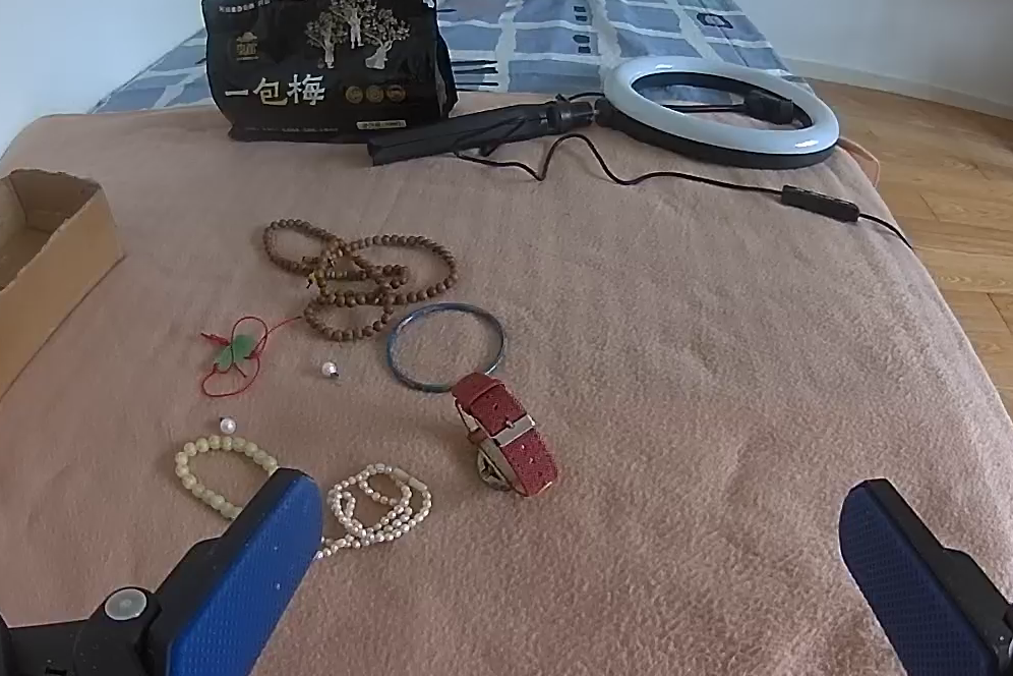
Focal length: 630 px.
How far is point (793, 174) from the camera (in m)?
0.548
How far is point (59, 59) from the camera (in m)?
0.593
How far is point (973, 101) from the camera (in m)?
1.689
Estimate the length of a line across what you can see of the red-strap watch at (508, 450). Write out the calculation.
Physical size: about 6.1 cm
Opposite edges: (467, 376), (532, 494)
Size in pixels = sqrt((532 - 467)^2 + (494 - 376)^2) = 135 px
